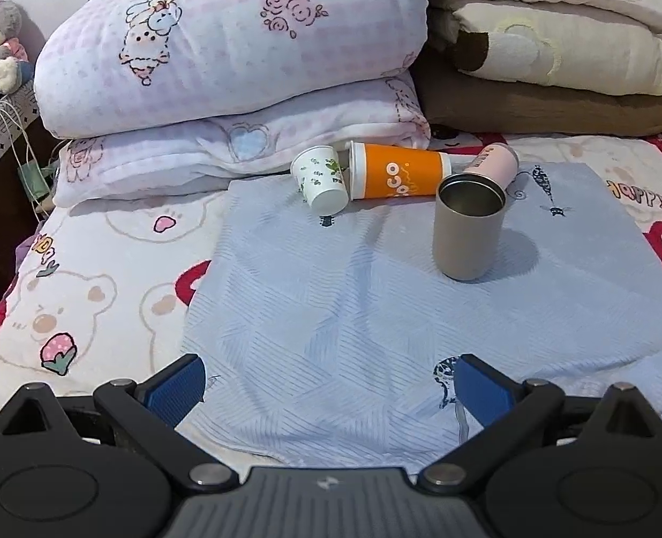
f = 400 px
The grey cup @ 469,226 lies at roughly 15.0 in from the camera.
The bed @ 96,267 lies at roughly 21.3 in from the camera.
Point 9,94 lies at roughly 32.6 in from the camera.
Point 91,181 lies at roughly 22.2 in from the camera.
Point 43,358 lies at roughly 17.0 in from the camera.
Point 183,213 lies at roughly 24.2 in from the camera.
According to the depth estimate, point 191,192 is 24.9 in from the camera.
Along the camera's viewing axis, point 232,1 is 16.9 in out.
